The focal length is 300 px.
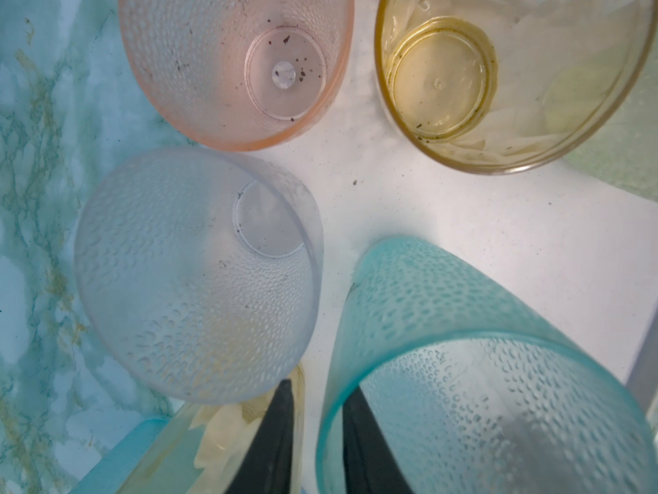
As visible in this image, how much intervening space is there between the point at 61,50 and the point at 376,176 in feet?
0.671

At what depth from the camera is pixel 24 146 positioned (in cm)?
18.4

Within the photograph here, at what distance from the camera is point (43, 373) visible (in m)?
0.235

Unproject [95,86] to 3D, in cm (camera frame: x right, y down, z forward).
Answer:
(-14.4, -9.3, 17.0)

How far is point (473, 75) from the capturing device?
14.8cm

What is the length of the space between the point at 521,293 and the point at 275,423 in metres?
0.164

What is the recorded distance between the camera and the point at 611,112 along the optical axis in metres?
0.083

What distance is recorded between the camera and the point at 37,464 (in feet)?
0.861

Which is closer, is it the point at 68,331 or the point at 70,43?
the point at 70,43

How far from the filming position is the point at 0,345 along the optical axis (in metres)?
0.231

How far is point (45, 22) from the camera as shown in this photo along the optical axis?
6.38 inches

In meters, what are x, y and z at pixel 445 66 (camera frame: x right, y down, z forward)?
(0.059, -0.086, 0.149)

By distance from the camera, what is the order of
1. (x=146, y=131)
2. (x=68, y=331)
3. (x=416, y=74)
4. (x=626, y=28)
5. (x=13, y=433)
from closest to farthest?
(x=626, y=28), (x=416, y=74), (x=146, y=131), (x=68, y=331), (x=13, y=433)

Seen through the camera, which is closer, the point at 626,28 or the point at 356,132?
the point at 626,28

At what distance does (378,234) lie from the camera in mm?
178

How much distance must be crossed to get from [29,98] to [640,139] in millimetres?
309

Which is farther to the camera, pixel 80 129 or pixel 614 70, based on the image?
pixel 80 129

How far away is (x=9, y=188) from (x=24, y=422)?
0.188 metres

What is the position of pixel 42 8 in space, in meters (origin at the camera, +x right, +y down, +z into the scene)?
(-0.172, -0.133, 0.160)

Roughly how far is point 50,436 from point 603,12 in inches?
16.39

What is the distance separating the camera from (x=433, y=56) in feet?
0.485

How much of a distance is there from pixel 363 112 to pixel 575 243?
13.5cm

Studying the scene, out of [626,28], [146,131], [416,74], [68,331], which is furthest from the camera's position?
[68,331]
